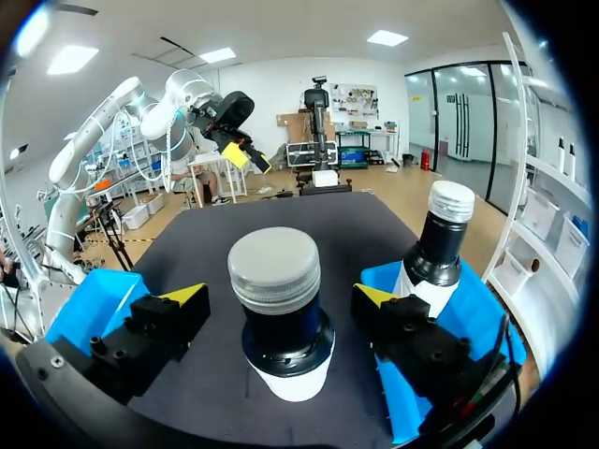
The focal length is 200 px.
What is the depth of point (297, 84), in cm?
344.7
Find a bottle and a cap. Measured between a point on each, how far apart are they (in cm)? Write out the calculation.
Bottle: at (431, 268), depth: about 12.5 cm
Cap: at (273, 261), depth: about 7.6 cm
Gap in the image plane: about 12.3 cm
Depth gap = 12.5 - 7.6 = 4.9 cm
Distance = sqrt(gap in the image plane^2 + depth gap^2) = sqrt(12.3^2 + 4.9^2) = 13.2 cm
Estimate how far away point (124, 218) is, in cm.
216.7
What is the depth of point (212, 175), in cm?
257.0
